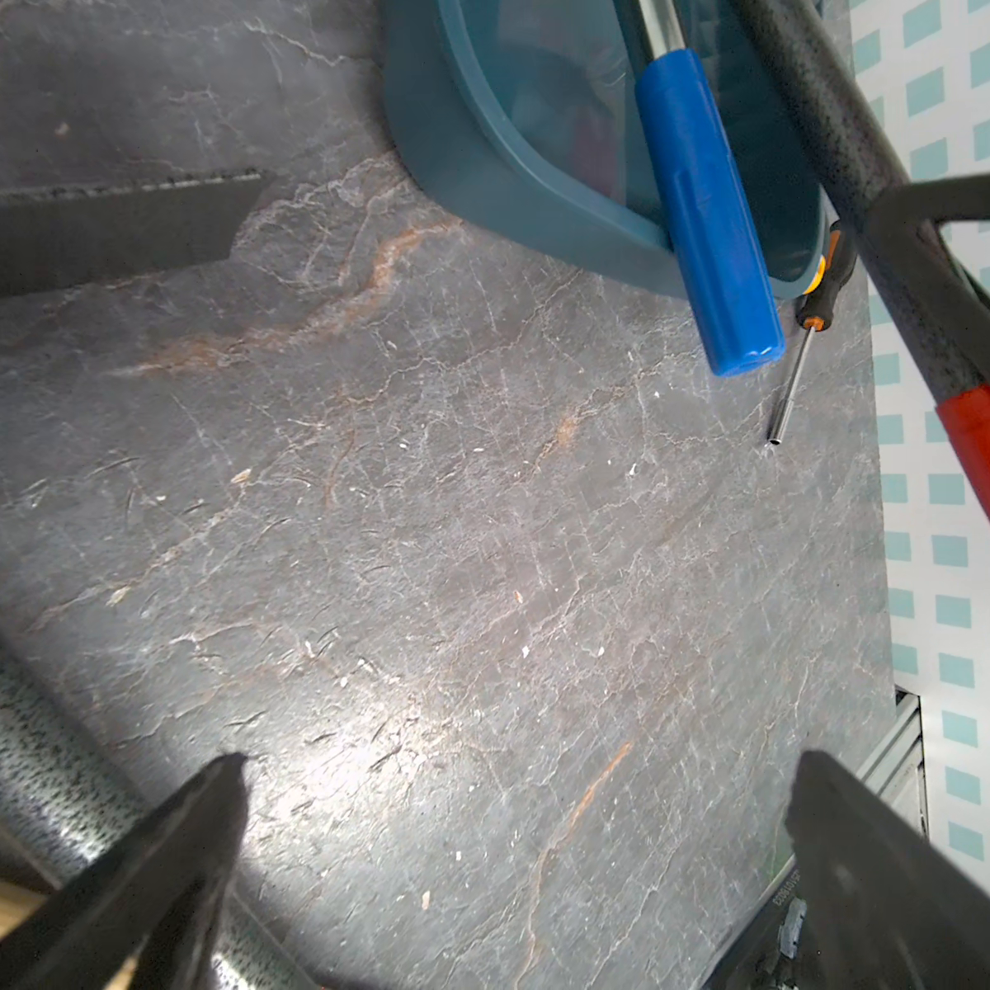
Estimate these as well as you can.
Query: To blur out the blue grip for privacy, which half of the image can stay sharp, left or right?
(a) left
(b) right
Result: (a)
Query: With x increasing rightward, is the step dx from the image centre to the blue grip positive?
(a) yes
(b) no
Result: (a)
